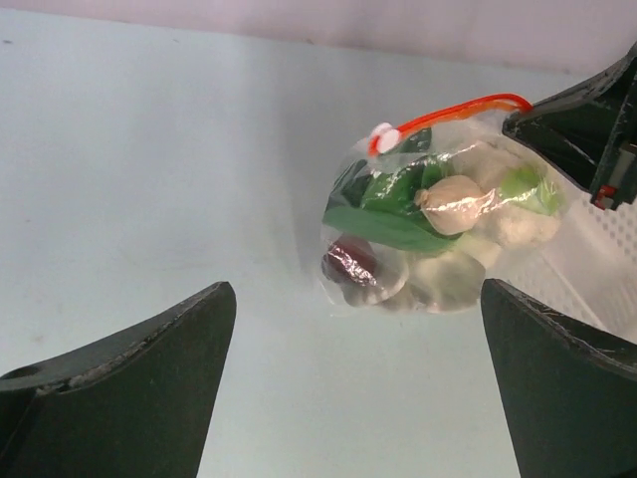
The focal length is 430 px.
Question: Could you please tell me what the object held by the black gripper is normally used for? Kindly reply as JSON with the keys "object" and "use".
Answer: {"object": "clear plastic bag", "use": "holding and storing items together"}

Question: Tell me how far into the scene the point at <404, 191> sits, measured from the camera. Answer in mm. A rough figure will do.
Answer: 318 mm.

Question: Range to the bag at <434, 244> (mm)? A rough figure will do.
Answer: 344 mm.

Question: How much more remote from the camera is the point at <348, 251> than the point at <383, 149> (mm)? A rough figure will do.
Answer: 76 mm.

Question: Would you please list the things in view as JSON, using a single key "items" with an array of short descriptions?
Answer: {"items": ["clear plastic bag with a red-orange strip along its top", "green leafy-looking items inside the bag", "pale onion-like item inside the bag", "dark reddish-brown round item inside the bag", "black gripper parts", "white perforated container at the right", "pale table surface"]}

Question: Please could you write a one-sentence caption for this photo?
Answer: A black gripper holds a clear bag of vegetable-like items over a pale surface.

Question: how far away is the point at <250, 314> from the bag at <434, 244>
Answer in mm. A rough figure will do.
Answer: 207 mm.

